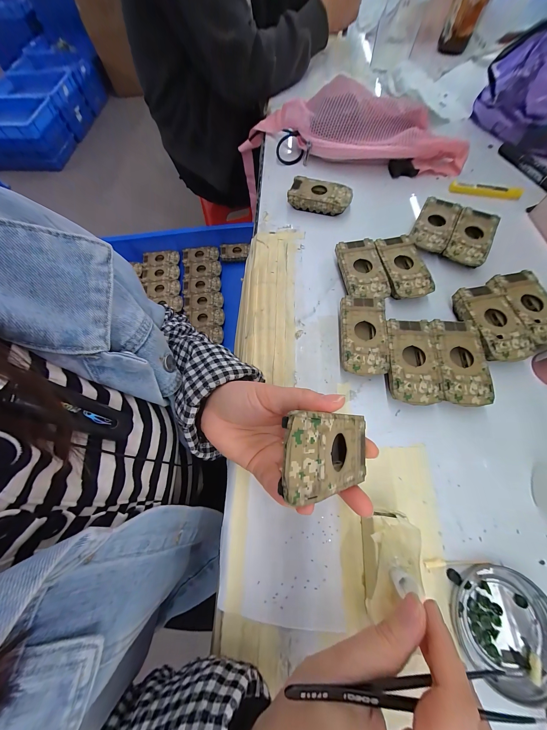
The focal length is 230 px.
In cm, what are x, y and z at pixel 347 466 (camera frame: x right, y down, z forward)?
(5.1, 7.1, 16.2)

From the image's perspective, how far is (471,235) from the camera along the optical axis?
0.320 metres

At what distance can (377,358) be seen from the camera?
0.257 meters

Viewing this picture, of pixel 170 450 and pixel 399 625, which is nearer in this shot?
pixel 399 625

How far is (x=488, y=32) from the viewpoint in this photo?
518 millimetres

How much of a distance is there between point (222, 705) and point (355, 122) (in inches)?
28.31

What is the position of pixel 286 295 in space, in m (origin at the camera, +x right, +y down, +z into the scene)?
(0.018, -0.095, 0.321)

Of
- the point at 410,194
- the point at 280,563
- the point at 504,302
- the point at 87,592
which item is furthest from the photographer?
the point at 410,194

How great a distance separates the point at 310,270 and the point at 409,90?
492 millimetres

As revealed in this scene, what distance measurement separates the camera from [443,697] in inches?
4.33

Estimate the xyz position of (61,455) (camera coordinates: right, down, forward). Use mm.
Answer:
(-127, 54, 140)

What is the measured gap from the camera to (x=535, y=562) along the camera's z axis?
0.664 feet

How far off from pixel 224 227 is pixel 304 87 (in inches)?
14.86

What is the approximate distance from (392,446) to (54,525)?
273 millimetres

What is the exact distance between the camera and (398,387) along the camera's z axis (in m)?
0.244

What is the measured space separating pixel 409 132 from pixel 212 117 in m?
0.459

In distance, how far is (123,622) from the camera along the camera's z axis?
160 mm

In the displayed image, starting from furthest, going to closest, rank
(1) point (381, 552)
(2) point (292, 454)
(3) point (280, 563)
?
(3) point (280, 563) → (1) point (381, 552) → (2) point (292, 454)

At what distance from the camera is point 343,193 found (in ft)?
1.197

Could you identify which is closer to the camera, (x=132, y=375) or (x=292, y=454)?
(x=292, y=454)

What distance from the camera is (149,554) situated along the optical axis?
0.186 meters

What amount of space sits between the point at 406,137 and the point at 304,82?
14.57 inches

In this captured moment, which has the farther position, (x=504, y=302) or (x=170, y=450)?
(x=504, y=302)
